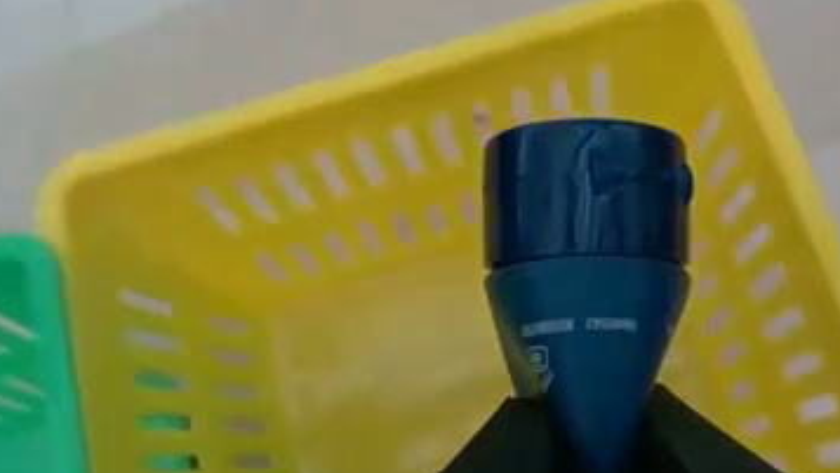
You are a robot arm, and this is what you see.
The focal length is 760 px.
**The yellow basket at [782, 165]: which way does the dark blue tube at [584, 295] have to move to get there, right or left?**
Right

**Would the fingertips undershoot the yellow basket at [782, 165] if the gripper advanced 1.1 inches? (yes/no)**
No

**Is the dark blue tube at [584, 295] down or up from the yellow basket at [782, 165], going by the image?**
Down

